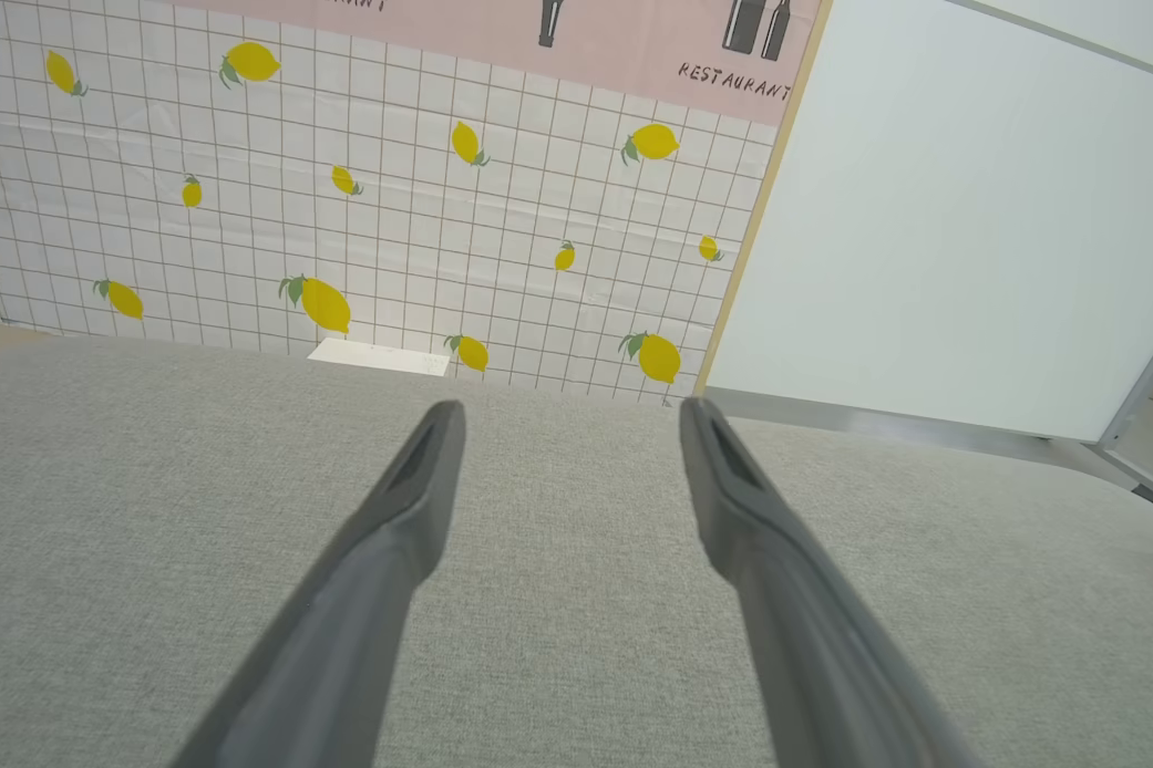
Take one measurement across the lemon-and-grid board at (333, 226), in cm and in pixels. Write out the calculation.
Actual size ~ 47.3 cm
Edges: (320, 339), (355, 38)
Size in pixels = sqrt((355 - 320)**2 + (339 - 38)**2) = 303 px
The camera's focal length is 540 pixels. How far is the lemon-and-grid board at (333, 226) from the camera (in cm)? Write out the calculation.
Distance from the camera = focal length * actual size / size in pixels = 540 * 47.3 / 303 = 84.3 cm
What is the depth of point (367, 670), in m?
0.06
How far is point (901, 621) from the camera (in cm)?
28.1
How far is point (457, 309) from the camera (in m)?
0.93
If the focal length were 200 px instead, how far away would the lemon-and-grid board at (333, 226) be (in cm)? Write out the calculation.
Distance from the camera = focal length * actual size / size in pixels = 200 * 47.3 / 303 = 31.2 cm
